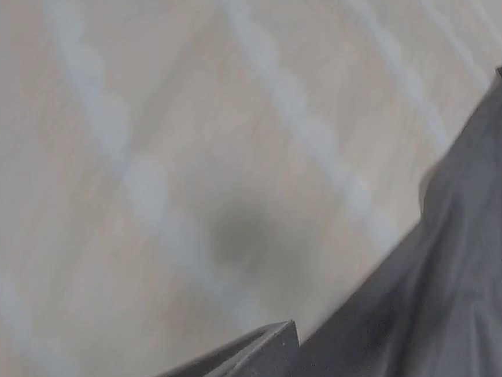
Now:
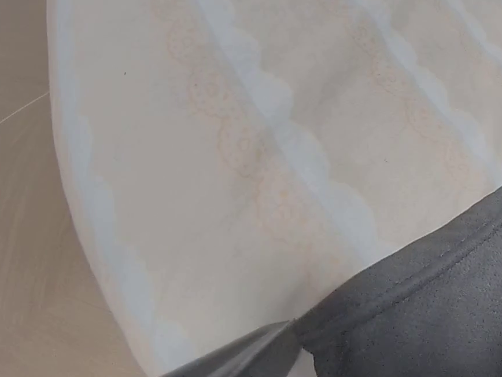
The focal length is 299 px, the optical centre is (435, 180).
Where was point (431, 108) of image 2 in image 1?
[192, 272]
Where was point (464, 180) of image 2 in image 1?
hidden
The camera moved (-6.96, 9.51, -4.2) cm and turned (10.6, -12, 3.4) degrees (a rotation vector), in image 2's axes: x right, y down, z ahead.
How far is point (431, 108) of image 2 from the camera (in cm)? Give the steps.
Same point in image 1: (192, 272)
Lens distortion: too large to triangulate
Depth ~ 14.6 cm
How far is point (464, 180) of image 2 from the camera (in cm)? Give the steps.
Same point in image 1: hidden, so can't triangulate
Depth ~ 13.6 cm
